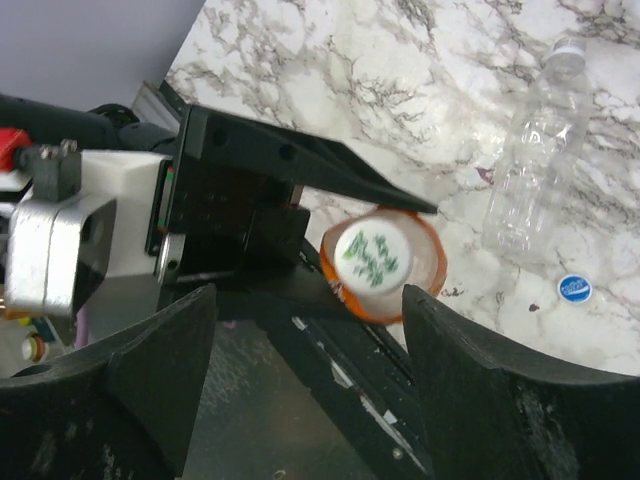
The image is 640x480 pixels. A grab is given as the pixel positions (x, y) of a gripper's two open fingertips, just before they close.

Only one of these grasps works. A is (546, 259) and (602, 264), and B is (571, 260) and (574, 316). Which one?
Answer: B

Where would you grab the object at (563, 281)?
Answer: [[545, 285], [601, 290]]

